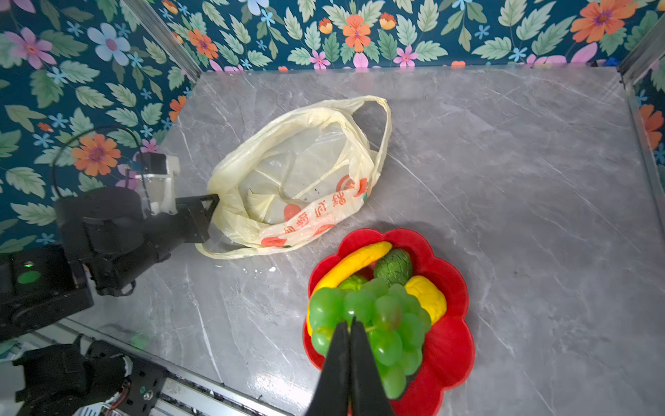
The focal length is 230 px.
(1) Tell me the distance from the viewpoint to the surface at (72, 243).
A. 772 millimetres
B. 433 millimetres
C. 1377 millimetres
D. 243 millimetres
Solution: D
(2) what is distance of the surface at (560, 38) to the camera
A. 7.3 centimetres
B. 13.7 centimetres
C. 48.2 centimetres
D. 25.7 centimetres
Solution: C
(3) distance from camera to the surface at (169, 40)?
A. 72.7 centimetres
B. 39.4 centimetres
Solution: A
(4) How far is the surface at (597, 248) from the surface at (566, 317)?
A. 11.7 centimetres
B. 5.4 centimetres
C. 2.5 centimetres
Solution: A
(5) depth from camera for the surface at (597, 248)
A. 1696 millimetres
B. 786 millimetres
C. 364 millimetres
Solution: C
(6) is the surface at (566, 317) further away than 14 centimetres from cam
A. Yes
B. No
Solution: A
